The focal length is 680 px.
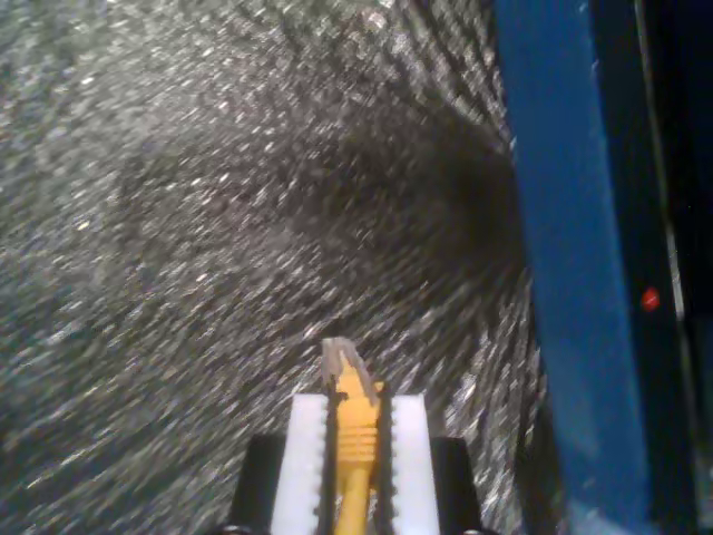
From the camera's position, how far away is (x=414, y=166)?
324 mm

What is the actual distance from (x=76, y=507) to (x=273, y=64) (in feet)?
0.683

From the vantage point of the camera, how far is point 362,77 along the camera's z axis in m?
0.319

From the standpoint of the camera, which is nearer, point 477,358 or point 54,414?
point 54,414

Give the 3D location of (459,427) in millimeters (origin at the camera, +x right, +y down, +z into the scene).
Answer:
(45, 77, 323)

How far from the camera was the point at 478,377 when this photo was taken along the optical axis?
12.90 inches

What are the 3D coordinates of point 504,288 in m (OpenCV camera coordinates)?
(0.068, 0.011, 0.333)

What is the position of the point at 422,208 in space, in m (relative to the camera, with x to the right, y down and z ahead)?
(0.028, -0.027, 0.325)

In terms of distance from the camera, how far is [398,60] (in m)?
0.323

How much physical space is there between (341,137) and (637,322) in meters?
0.180

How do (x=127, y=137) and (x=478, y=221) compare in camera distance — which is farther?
(x=478, y=221)

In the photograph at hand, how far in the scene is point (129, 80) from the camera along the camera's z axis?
29.4 centimetres

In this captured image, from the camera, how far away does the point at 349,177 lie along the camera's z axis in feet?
1.039

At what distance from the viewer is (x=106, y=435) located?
28.6 centimetres

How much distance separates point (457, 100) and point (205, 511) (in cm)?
22.0

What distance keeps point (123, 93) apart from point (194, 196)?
0.053 meters

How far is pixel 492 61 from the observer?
0.337 m

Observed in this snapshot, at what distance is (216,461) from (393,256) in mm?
121

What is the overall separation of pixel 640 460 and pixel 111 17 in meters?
0.336

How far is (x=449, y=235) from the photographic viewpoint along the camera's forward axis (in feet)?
1.074
